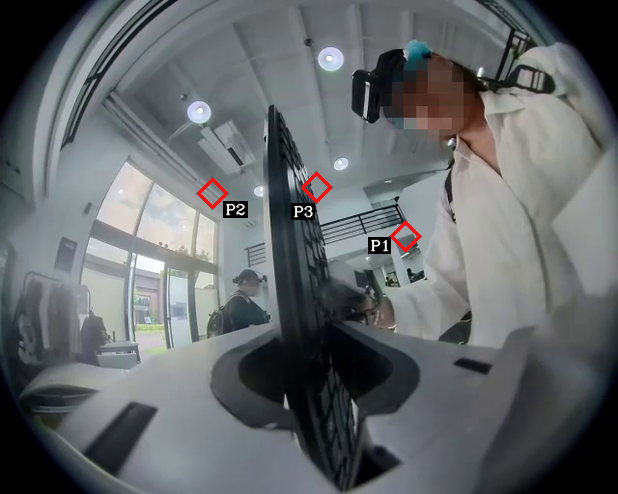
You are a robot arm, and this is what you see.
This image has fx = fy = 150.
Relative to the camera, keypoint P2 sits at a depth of 12.9 feet.
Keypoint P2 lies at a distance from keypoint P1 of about 21.8 feet.
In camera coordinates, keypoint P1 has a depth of 15.1 feet.
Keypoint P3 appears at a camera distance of 19.9 feet.
